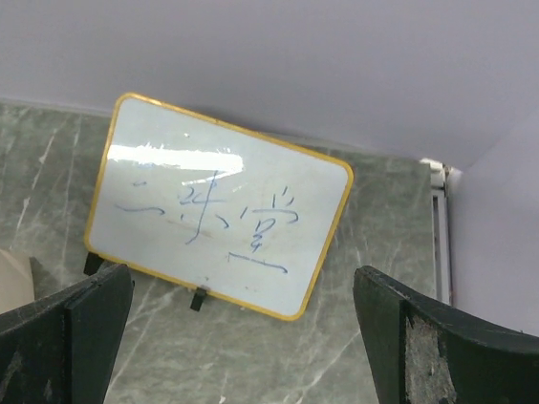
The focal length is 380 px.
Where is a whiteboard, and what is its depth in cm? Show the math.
Position in the image: (221, 207)
Opposite edges: (100, 169), (327, 245)
Span in pixels = √((327 − 100)² + (245 − 169)²) = 239 px
Real span ≈ 29.7 cm
Distance = focal length × real span / span in pixels = 380 × 29.7 / 239 = 47.2 cm
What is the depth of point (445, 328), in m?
0.08
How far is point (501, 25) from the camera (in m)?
0.38
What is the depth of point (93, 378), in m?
0.11
